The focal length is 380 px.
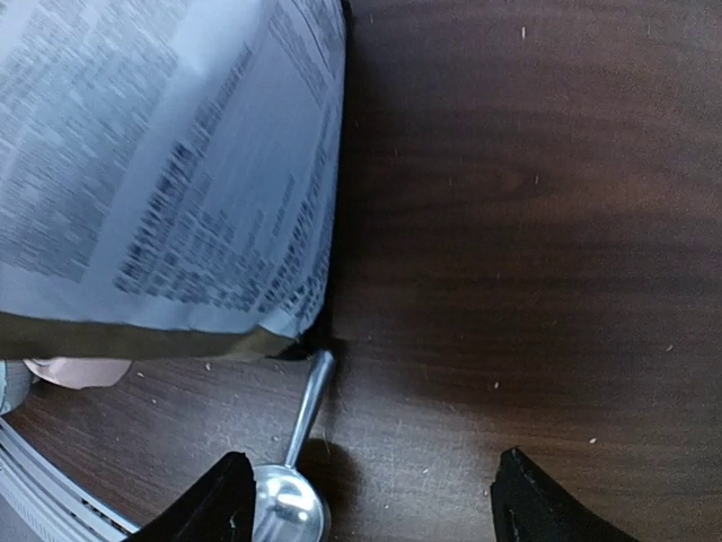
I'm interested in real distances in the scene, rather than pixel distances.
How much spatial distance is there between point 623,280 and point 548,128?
0.308 feet

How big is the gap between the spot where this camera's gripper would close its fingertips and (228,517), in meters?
0.040

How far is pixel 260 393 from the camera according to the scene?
21.3 cm

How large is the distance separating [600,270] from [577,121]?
0.087 meters

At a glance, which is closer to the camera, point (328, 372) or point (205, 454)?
point (328, 372)

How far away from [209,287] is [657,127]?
0.248 metres

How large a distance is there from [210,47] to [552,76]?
199 millimetres

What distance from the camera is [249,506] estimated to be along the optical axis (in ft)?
0.298

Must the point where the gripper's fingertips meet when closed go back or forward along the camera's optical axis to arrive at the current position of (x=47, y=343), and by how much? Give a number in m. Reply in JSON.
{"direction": "back", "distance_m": 0.024}

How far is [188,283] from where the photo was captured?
0.341 feet

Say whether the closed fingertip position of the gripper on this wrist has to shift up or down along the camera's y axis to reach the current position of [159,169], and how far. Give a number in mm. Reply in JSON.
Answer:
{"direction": "up", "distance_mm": 78}

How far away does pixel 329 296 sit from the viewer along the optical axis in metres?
0.211

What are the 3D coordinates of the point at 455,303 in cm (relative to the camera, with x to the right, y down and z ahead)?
(4.5, 1.8, 19.2)

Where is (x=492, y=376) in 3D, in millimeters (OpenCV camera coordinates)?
(63, 54, 180)

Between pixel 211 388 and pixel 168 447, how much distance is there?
6.5 centimetres

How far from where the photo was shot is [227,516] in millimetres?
75

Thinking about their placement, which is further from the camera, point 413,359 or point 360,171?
point 360,171

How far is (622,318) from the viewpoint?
0.166 meters

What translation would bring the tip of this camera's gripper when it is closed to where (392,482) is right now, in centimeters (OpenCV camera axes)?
(1.2, 6.1, 9.2)

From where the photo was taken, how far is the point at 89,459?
0.249 meters

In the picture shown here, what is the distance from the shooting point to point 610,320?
0.167 meters

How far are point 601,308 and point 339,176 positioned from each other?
0.538ft

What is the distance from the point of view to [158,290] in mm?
94

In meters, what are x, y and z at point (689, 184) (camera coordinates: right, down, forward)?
(0.187, -0.049, 0.162)
